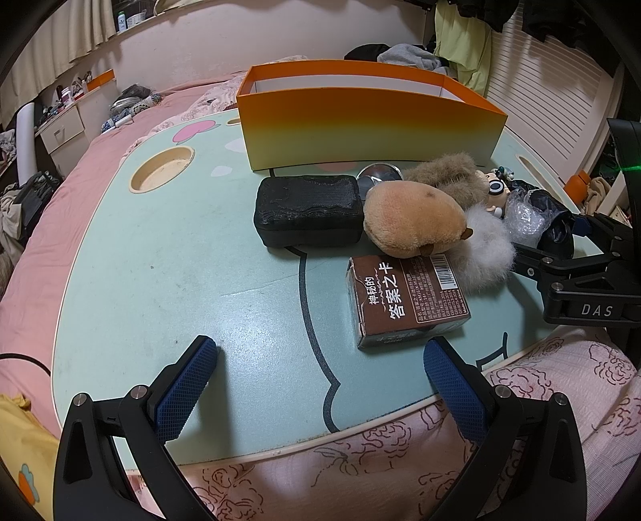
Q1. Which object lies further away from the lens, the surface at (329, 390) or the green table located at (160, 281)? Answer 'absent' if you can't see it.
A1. the green table located at (160, 281)

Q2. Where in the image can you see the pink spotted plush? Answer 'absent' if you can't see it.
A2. absent

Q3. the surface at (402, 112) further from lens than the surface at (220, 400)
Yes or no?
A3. yes

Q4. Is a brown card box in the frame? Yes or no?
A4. yes

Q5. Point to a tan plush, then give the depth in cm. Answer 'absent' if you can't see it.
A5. (413, 218), 10.1 centimetres

